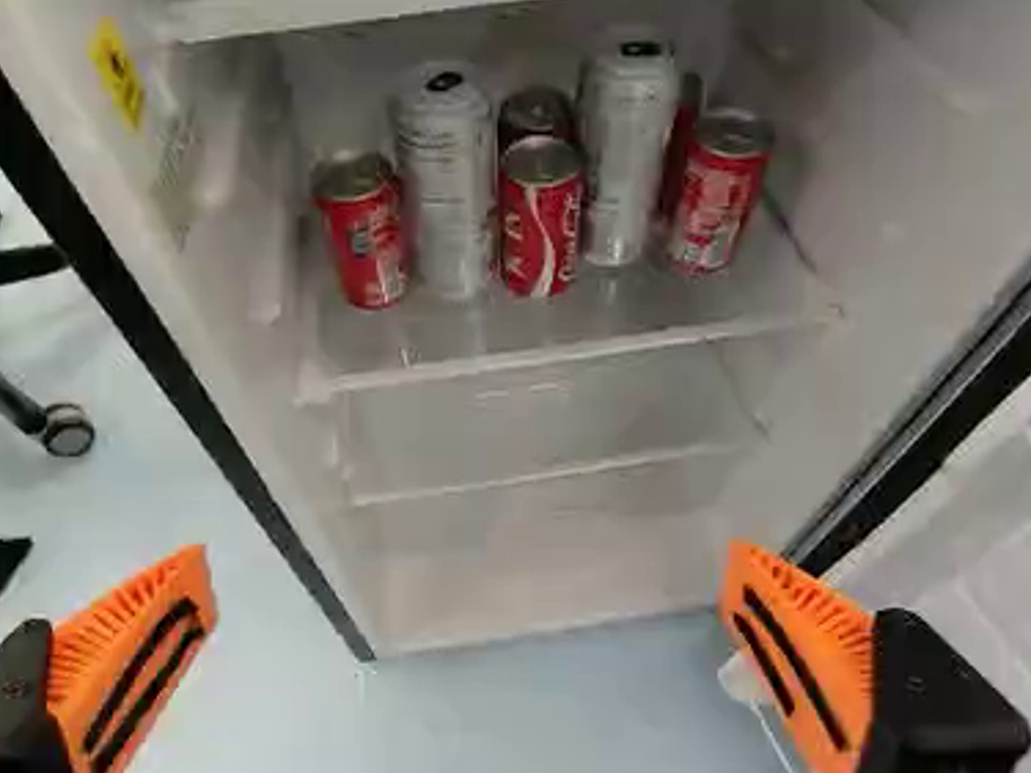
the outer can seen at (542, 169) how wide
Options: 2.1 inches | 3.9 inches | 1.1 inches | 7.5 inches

2.1 inches

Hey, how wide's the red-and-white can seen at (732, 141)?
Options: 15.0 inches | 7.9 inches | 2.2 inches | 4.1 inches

2.2 inches

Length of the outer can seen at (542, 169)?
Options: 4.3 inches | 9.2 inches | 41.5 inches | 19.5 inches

4.3 inches

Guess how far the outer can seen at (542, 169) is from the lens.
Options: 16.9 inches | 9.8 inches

16.9 inches

